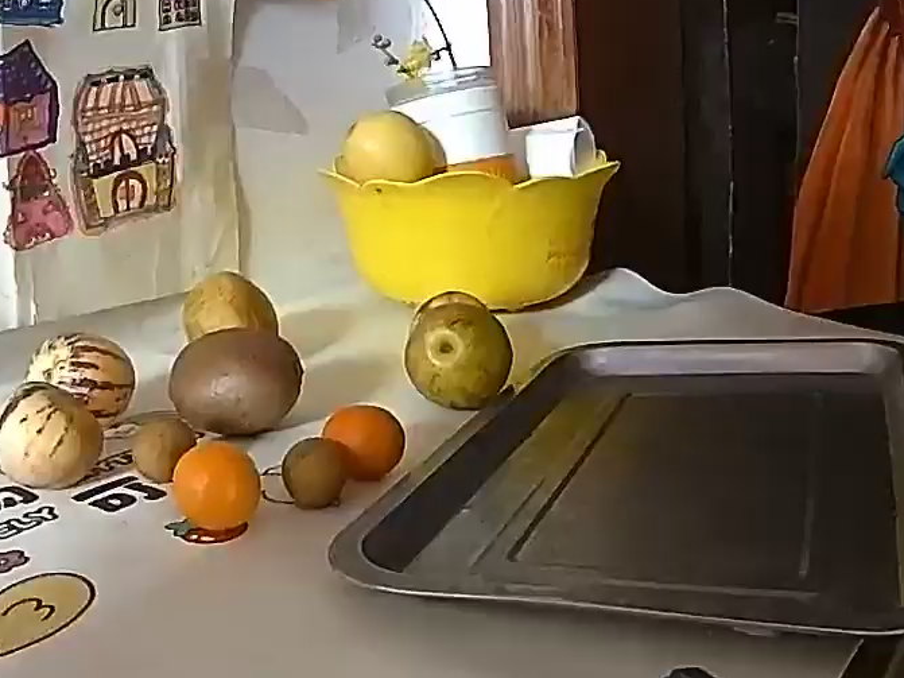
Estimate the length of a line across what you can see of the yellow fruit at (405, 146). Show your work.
Real size ≈ 6.3 cm
Edge pixels: (342, 148), (441, 145)
Size in the image = √((441 - 342)² + (148 - 145)²) = 99 px
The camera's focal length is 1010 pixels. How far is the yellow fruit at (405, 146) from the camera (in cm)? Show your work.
Depth = focal length · real size / size in the image = 1010 · 6.3 / 99 = 64.3 cm
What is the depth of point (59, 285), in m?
0.589
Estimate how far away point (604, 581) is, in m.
0.313
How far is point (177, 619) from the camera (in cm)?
31.3
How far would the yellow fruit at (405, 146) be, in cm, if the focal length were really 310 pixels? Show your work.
Depth = focal length · real size / size in the image = 310 · 6.3 / 99 = 19.7 cm
